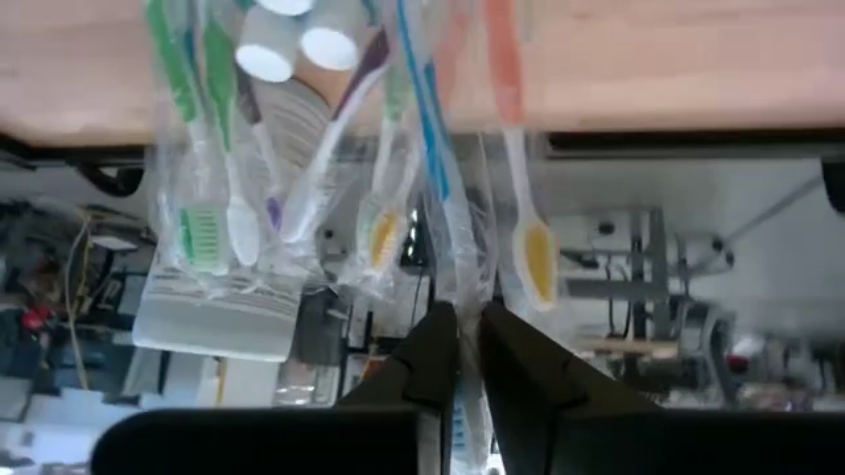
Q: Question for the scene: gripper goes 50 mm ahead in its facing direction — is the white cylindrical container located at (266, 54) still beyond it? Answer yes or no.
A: yes
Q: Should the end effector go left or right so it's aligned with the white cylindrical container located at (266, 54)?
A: left
